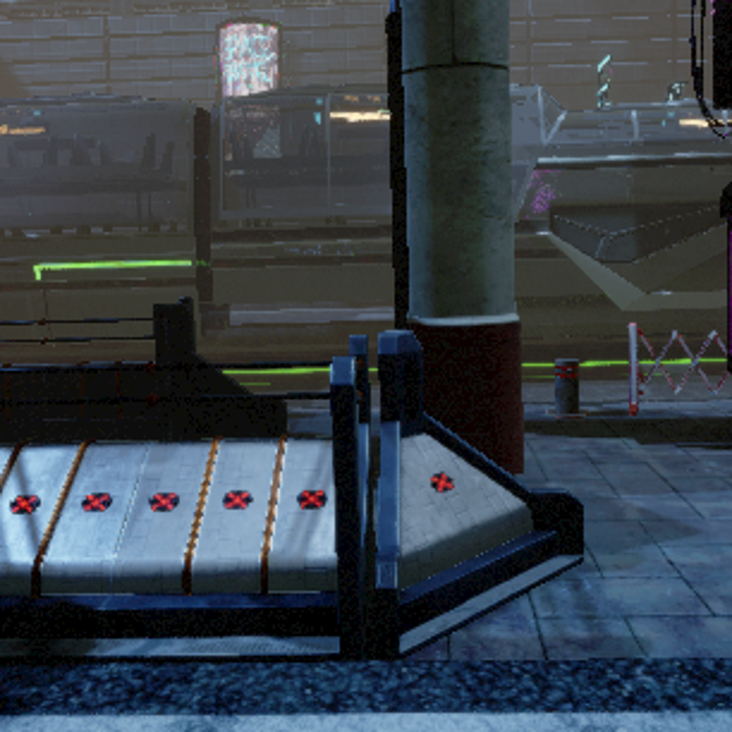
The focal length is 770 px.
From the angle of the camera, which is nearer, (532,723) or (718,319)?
(532,723)

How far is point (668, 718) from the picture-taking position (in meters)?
2.97

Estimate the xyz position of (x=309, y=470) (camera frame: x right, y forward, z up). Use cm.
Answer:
(-29, 409, -52)

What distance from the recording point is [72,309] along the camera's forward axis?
15.9 meters

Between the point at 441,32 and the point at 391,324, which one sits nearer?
the point at 441,32

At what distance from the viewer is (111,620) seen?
3.67 meters

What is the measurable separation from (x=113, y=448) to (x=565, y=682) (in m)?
2.56

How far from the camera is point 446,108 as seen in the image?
5.09m

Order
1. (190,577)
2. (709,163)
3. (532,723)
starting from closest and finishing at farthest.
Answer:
(532,723) → (190,577) → (709,163)

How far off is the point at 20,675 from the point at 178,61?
32.3 m

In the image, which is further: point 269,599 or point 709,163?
point 709,163

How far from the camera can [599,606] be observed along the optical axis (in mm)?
3843

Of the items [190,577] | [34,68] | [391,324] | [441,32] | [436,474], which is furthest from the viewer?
[34,68]

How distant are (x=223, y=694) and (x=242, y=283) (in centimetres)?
1273

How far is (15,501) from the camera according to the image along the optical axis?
407cm

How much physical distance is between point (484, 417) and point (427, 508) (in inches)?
61.2

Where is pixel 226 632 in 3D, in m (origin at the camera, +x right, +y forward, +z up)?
(-0.62, 3.64, -1.18)

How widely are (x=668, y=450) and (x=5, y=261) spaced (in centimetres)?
1383

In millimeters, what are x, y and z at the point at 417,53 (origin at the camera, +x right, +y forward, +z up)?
(363, 5117, 2195)

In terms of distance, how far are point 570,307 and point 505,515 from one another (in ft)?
39.1

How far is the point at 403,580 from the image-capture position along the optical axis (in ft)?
12.2

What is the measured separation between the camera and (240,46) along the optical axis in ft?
103

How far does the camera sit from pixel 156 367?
14.0 ft
